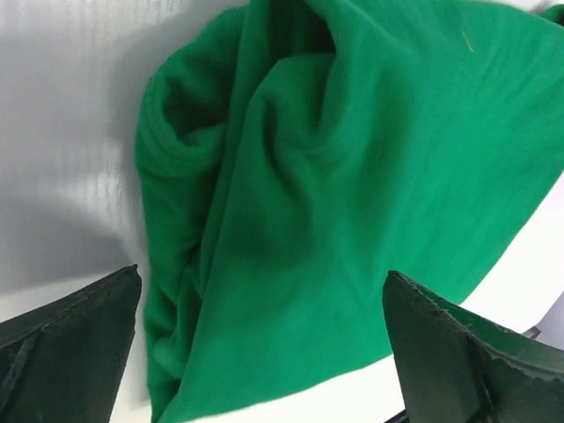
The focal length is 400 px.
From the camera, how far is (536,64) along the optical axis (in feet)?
0.569

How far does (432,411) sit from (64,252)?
120 mm

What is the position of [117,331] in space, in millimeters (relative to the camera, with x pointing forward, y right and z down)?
(126, -52, 38)

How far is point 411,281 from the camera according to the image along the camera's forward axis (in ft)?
0.416

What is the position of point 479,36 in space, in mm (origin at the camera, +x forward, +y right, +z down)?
(146, 72, -64)

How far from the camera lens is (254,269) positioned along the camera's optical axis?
14.3 centimetres

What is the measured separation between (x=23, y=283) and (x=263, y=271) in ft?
0.260

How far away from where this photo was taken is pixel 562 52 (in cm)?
17.8

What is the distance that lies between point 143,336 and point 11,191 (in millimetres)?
89

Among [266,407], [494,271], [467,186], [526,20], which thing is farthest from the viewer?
[494,271]

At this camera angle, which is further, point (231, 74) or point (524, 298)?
point (524, 298)

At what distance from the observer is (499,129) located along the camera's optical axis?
19.6 cm

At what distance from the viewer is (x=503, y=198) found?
0.245m

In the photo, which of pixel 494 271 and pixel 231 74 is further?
pixel 494 271

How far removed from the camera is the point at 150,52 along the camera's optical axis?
111mm

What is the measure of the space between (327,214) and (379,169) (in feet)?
0.082

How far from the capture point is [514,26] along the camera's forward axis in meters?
0.155

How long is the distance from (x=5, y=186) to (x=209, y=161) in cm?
5.7

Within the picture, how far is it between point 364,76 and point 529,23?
3.70 inches

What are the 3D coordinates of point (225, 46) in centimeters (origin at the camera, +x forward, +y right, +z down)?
(11.3, -1.6, -4.6)

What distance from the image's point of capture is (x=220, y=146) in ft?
0.388

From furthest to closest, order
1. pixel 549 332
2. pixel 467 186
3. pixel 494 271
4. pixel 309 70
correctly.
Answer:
pixel 549 332, pixel 494 271, pixel 467 186, pixel 309 70
